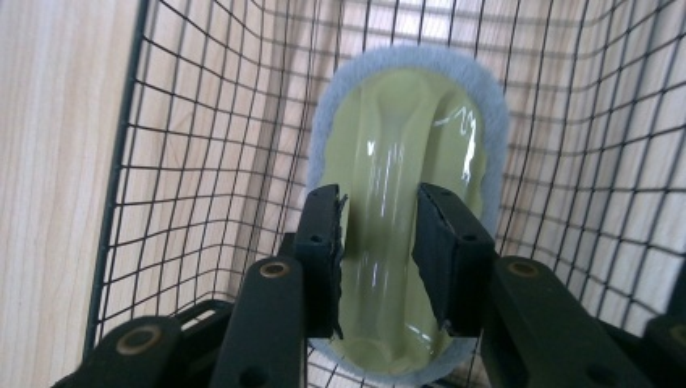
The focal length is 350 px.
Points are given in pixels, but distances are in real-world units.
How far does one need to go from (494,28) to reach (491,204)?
0.082 m

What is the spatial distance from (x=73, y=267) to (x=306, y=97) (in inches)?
7.22

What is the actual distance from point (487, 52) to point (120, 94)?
19.7 centimetres

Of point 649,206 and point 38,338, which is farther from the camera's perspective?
point 38,338

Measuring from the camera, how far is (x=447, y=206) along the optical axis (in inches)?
3.40

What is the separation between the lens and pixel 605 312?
14.7 cm

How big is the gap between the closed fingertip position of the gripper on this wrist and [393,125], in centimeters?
3.1

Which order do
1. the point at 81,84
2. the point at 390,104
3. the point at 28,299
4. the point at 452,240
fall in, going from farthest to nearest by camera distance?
the point at 28,299 > the point at 81,84 > the point at 390,104 > the point at 452,240

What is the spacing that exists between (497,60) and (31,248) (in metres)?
0.292

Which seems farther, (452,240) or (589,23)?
(589,23)

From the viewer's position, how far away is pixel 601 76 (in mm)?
142

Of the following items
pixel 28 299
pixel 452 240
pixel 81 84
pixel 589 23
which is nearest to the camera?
pixel 452 240

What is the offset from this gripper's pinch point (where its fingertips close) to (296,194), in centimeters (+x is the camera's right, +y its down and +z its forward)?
(-3.2, -0.7, 5.9)

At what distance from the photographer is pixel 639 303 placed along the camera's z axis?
0.468 feet

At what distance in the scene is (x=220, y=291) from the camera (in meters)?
0.185

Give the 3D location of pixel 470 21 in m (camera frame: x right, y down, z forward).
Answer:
(0.055, -0.075, 0.151)

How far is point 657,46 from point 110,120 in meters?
0.268

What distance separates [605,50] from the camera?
0.141 meters

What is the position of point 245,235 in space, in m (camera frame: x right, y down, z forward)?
(-0.050, 0.021, 0.180)

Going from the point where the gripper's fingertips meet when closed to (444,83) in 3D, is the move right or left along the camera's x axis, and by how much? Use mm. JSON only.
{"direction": "right", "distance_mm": 23}

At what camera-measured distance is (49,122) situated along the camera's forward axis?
0.215 metres

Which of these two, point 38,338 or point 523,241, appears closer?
point 523,241

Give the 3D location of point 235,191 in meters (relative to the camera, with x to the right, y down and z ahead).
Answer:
(-0.055, -0.001, 0.181)

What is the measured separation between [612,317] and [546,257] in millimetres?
36

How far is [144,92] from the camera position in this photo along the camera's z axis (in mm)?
196

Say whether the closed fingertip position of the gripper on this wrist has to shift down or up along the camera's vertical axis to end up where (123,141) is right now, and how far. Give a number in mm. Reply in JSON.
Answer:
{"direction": "up", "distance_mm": 23}

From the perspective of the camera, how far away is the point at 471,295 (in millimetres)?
73
